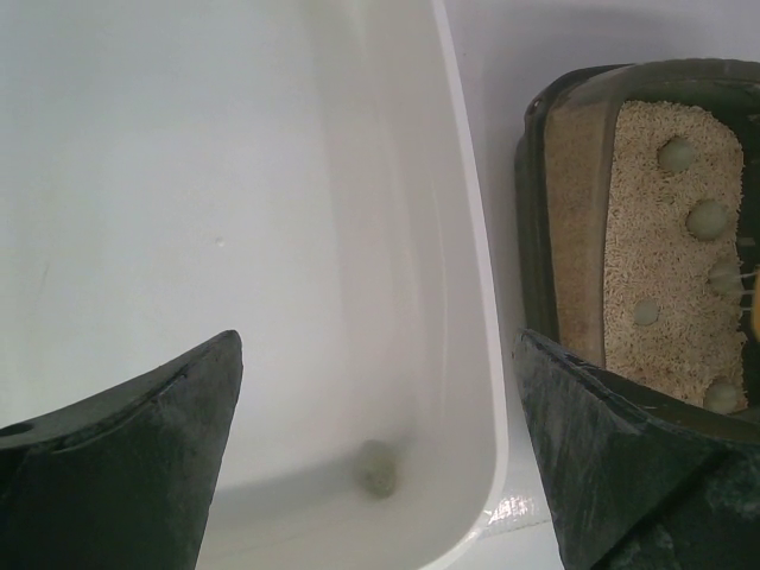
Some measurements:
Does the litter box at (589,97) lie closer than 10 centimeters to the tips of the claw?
no
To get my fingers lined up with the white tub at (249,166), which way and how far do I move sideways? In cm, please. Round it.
left 10 centimeters
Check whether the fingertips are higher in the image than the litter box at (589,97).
no
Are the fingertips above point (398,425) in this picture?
yes
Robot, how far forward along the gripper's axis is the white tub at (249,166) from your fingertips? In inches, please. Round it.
8 inches
